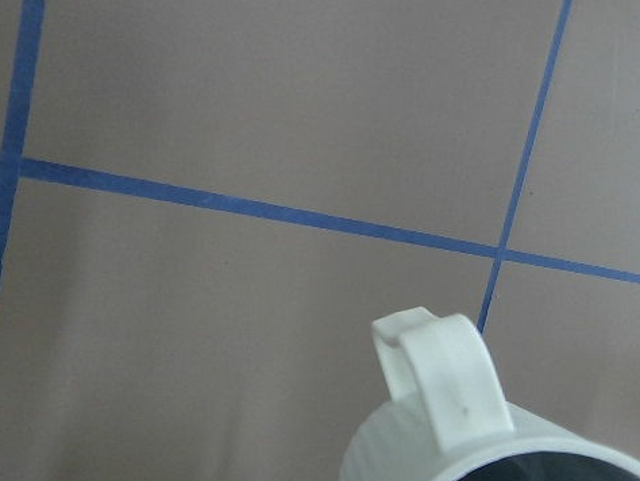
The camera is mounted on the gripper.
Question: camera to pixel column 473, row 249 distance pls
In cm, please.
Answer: 52.2 centimetres

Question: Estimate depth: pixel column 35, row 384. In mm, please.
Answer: 335 millimetres

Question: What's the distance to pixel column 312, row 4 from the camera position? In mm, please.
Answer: 387 millimetres

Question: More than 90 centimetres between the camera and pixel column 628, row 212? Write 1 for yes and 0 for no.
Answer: 0

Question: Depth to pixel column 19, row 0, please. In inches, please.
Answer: 11.6 inches

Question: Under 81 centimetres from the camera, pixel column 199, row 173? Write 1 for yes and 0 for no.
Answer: 1

